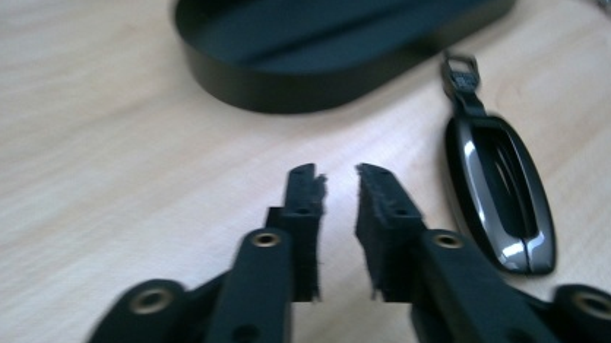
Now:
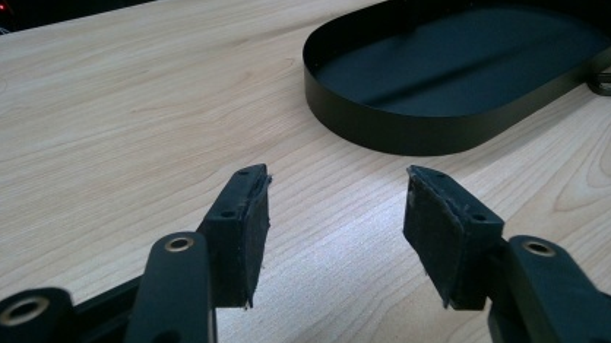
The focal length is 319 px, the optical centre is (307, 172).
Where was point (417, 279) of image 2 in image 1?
hidden
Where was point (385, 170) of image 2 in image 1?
[253, 130]
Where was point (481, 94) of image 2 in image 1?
[371, 46]
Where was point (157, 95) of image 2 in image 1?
[15, 52]
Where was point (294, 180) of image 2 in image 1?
[154, 145]
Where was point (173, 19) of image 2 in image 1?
out of view
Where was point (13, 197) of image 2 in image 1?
out of view
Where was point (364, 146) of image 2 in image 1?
[236, 106]
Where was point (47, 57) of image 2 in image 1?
out of view
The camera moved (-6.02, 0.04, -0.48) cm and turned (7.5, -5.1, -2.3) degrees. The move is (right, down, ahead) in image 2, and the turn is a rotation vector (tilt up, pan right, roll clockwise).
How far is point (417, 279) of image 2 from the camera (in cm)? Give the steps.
In image 1: hidden, so can't triangulate
Estimated depth ~ 14.3 cm
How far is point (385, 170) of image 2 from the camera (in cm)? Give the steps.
In image 1: (253, 130)
Lens distortion: small
Corrected for the turn = (253, 130) rotated by (-7.5, 5.1, 2.3) degrees = (283, 171)
Disparity in x = 283 - 385 = -102 px
Pixels from centre = 283 - 307 = -24 px
Depth = (focal length * move right - pixels from centre * move ahead) / disparity = (319 * (-6.02) - (-24) * (-0.48)) / (-102) = (-1920.38 - 11.52) / (-102) = -1931.9 / (-102) = 18.9 cm
